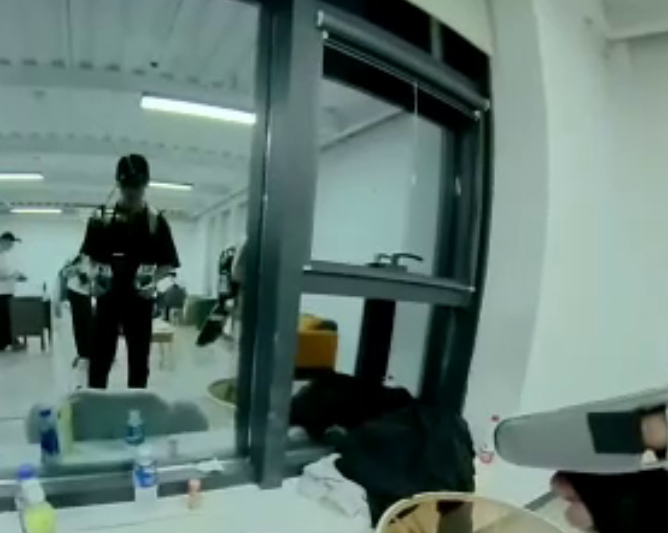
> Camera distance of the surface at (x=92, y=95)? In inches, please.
About 123.4 inches
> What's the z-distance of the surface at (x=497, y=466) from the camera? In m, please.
About 1.298 metres
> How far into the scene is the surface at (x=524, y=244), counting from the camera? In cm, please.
About 140.1 centimetres
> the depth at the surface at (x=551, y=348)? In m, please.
About 1.400 metres
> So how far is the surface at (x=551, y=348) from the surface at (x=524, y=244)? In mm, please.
About 420 millimetres
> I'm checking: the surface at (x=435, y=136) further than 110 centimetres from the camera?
Yes
